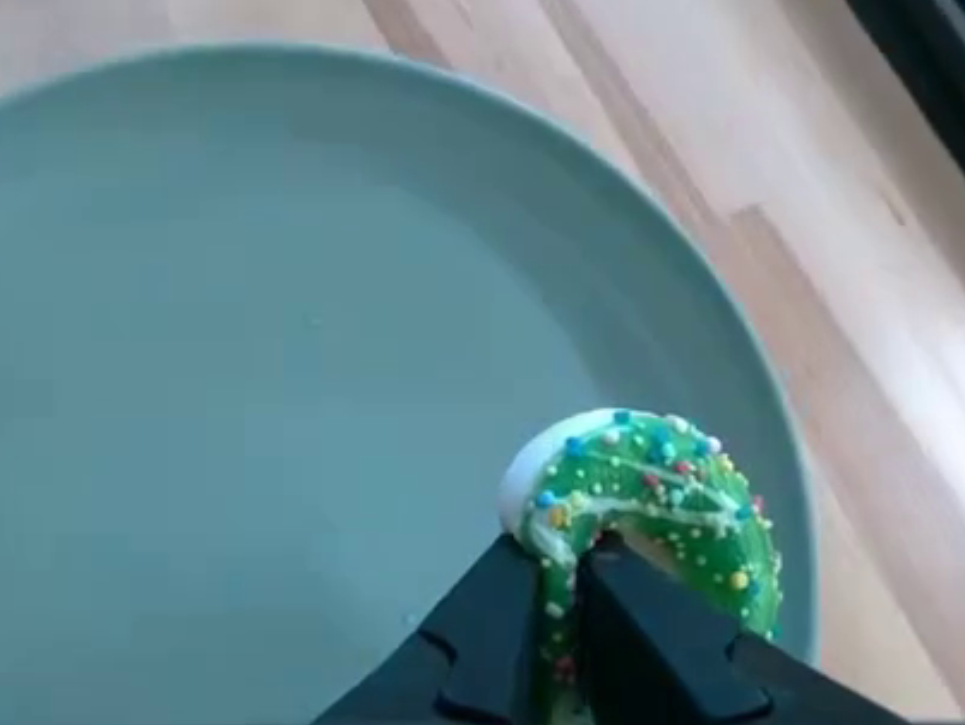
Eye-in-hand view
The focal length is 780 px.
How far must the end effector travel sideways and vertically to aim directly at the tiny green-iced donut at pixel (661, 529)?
right by 1.2 centimeters and up by 0.7 centimeters
